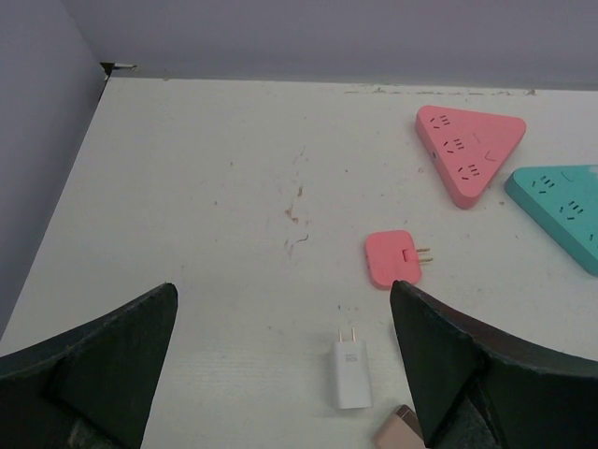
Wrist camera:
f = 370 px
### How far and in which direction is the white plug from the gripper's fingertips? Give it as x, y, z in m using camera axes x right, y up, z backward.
(0.048, -0.088, -0.173)

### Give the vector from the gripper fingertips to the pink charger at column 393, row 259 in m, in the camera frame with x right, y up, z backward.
(0.107, -0.011, -0.255)

